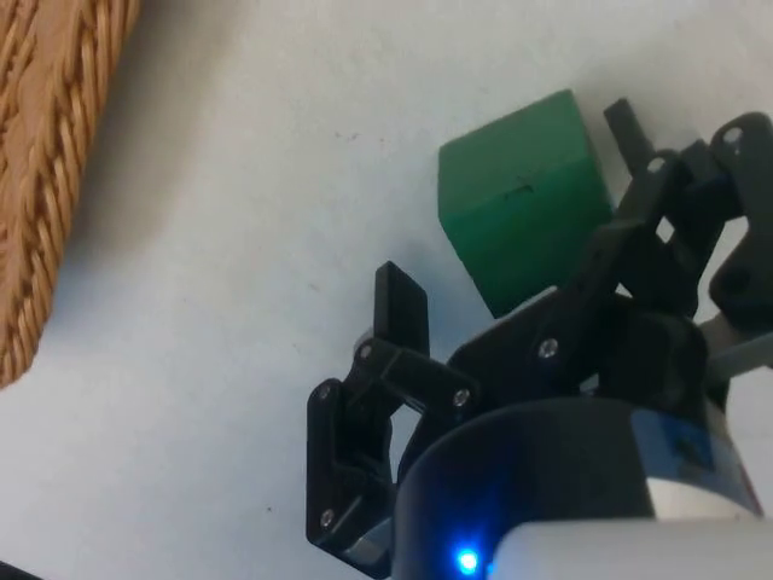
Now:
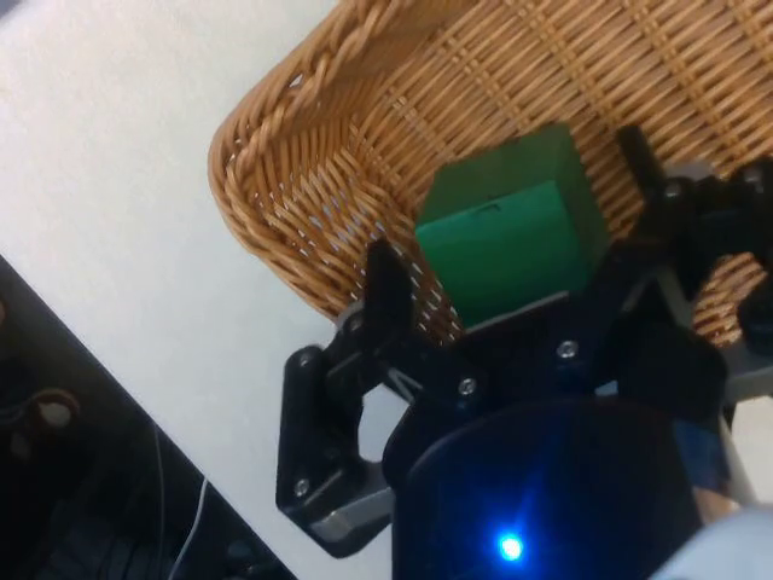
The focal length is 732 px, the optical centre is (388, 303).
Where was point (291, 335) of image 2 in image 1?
out of view
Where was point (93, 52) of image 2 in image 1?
out of view
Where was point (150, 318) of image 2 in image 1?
out of view
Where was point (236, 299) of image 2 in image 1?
out of view
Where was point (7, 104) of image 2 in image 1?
out of view
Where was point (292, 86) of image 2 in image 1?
out of view
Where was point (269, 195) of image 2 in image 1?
out of view
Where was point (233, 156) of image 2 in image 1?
out of view
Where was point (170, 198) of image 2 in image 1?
out of view
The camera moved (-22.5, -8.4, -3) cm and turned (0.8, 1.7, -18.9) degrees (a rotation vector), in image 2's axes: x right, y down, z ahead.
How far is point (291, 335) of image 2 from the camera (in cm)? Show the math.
Match in image 1: out of view, so can't triangulate
Depth by eye ≈ 38.1 cm
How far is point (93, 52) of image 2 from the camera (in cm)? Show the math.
Match in image 1: out of view, so can't triangulate
Depth by eye ≈ 31.3 cm
